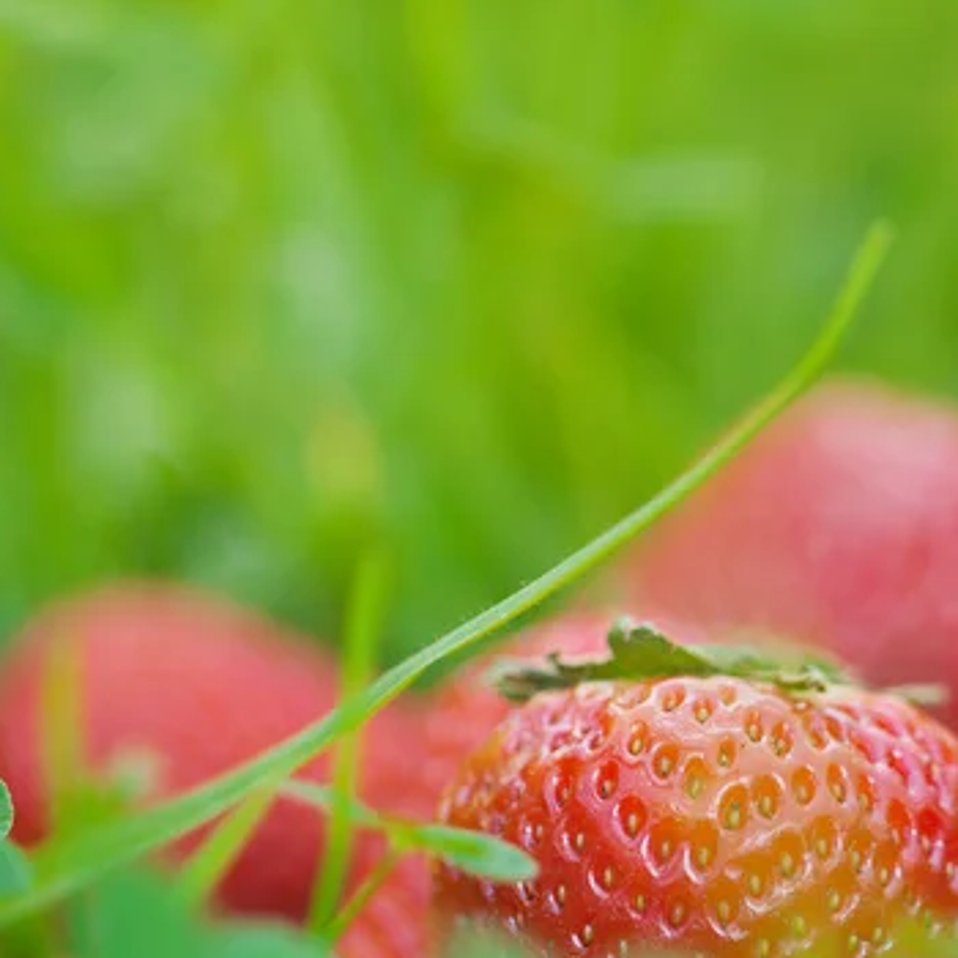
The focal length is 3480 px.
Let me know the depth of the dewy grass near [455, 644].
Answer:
204 mm.
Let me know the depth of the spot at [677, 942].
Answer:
214 mm.
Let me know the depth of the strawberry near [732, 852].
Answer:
216 mm.
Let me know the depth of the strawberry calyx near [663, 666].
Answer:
227 mm.
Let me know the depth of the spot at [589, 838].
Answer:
216 mm.
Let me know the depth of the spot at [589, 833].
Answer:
216 mm.
